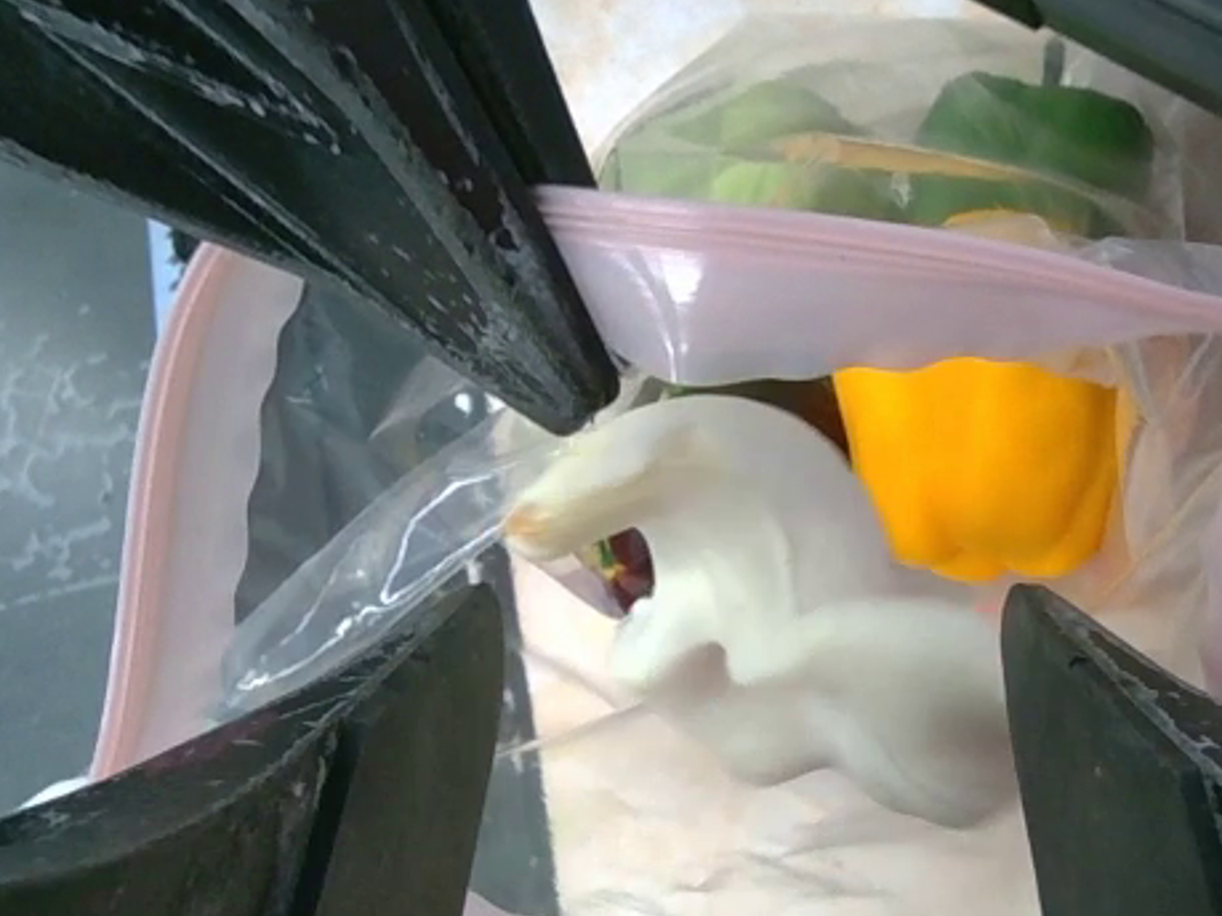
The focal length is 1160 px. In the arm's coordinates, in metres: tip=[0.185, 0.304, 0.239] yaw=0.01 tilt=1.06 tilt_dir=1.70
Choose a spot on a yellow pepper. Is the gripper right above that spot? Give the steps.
Yellow pepper: at (983, 440)
Spot straight below the gripper: (912, 638)
Gap right in the image ≈ 0.027 m
Gap up in the image ≈ 0.042 m
Image right, in the arm's axes = (cos(yaw), sin(yaw)) = (cos(0.01), sin(0.01)) = (1.000, 0.010)
Image up, in the arm's axes = (-sin(yaw), cos(yaw)) = (-0.010, 1.000)
Move = gap right · image right + gap up · image up = 0.027 · (1.000, 0.010) + 0.042 · (-0.010, 1.000) = (0.027, 0.042) m
Target = tip + move = (0.185, 0.304) + (0.027, 0.042) = (0.212, 0.346) m
Distance to move = √(0.027² + 0.042²) = 0.050 m
Lined up (within 0.02 m)? 0.050 ≥ 0.02, so no
